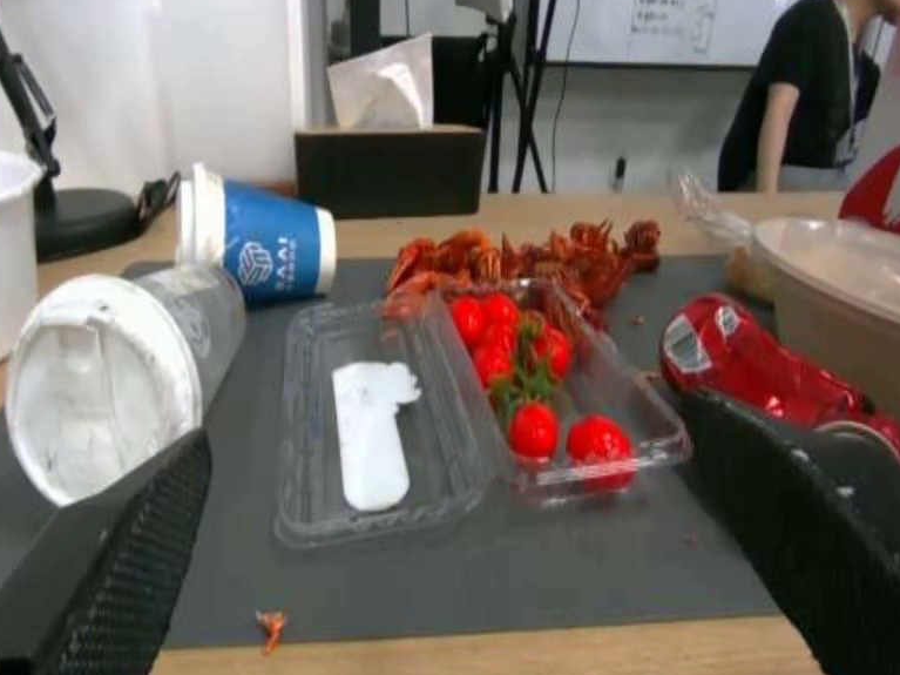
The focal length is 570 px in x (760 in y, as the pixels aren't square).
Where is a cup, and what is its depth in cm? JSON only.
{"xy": [120, 362], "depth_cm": 25.4}
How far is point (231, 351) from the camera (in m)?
0.361
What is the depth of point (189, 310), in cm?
30.4
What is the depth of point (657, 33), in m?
2.364
